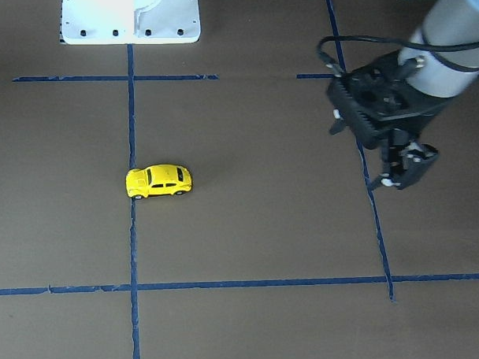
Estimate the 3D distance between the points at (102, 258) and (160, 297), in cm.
11.0
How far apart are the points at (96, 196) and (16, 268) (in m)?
0.170
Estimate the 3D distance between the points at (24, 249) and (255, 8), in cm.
65.4
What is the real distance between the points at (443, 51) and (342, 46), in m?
0.589
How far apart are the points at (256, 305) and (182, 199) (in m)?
0.208
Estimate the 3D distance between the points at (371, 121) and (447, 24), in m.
0.105
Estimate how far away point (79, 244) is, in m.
0.859
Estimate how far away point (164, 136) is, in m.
0.948
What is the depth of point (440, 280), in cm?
85.7
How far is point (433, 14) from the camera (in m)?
0.498
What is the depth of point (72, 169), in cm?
91.2
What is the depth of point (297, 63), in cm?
102.3
